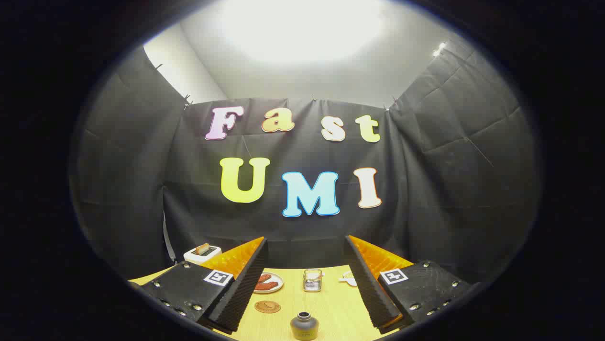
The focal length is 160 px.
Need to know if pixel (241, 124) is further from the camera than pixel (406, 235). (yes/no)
yes
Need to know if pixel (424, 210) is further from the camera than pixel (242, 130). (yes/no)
no
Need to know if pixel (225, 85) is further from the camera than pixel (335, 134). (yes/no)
yes
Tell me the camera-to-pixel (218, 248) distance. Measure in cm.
about 60.5 centimeters
